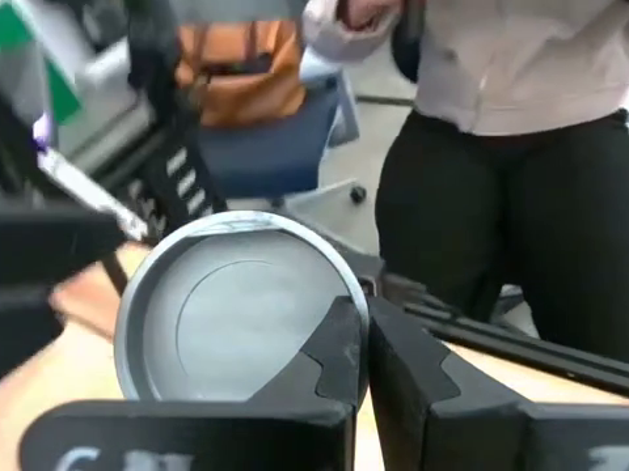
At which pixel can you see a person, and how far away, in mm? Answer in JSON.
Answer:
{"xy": [513, 172], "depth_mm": 657}

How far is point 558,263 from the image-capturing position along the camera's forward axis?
0.595 metres

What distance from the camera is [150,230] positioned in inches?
22.45

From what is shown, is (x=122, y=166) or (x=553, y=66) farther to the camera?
(x=122, y=166)

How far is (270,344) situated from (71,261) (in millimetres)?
66

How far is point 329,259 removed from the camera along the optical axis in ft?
0.355

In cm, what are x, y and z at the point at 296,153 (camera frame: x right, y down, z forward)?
(-4.7, -21.8, 113.6)

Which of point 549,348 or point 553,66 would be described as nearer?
point 549,348

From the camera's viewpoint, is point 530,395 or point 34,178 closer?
point 530,395

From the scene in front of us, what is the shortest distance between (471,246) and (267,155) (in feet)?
2.198

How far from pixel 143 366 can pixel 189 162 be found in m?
0.683

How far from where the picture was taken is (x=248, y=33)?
1277 mm

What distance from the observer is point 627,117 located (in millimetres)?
674

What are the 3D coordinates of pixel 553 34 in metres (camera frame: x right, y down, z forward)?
(0.335, -0.282, 0.588)

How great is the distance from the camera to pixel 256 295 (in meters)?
0.114

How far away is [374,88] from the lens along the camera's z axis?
236.3 centimetres

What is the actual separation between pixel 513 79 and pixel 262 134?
76.2 cm

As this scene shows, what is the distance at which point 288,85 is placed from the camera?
1242 millimetres
